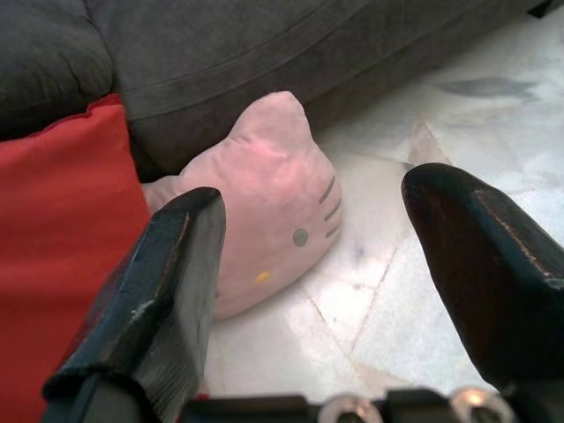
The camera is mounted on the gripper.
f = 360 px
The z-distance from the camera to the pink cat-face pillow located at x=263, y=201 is 0.595 m.
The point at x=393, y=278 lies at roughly 0.710 m from the camera.
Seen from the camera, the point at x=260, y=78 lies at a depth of 0.569 m.
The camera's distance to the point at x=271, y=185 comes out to 0.595 m.
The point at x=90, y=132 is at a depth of 0.379 m.
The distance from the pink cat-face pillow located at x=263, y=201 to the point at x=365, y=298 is 0.292 m.
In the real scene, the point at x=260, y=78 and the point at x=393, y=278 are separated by 0.453 m, point to point.
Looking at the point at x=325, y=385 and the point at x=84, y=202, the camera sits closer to the point at x=84, y=202.
